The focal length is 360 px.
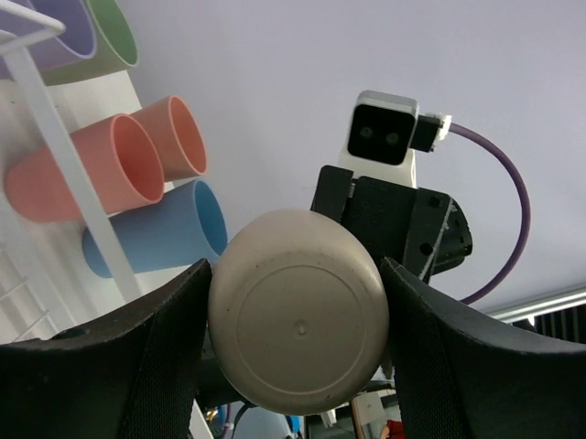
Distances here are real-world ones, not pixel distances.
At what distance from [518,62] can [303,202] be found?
47.2 cm

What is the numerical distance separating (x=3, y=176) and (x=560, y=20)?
840 mm

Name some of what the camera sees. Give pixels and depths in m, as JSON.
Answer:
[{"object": "purple cup", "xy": [77, 35], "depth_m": 0.281}]

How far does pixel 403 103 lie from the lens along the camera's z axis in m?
0.231

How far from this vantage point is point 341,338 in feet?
0.335

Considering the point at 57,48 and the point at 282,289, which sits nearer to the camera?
the point at 282,289

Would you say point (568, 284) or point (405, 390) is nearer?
point (405, 390)

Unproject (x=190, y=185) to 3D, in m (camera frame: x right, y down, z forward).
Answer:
(-0.105, -0.035, 0.350)

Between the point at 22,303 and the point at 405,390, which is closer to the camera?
the point at 405,390

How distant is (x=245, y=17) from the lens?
2.068ft

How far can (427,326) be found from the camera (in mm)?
93

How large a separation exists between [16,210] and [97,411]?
0.987 feet

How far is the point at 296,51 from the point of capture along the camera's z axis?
64.7 centimetres

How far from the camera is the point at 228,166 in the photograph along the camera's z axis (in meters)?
0.710

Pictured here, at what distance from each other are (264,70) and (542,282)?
2.433 feet

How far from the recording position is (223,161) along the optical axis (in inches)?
27.82

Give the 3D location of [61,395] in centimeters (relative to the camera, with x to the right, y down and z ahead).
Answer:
(-3.8, 2.8, 5.7)

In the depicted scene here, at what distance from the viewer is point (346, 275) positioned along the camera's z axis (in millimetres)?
101
